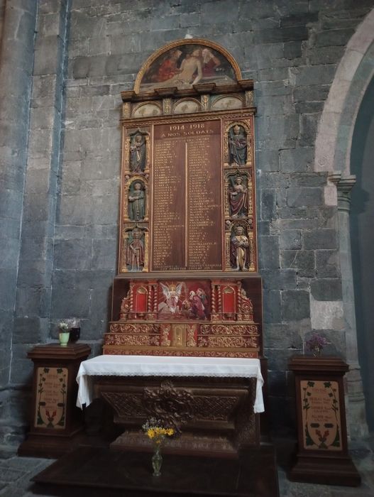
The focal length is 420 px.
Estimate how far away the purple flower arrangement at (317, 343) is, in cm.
448.8
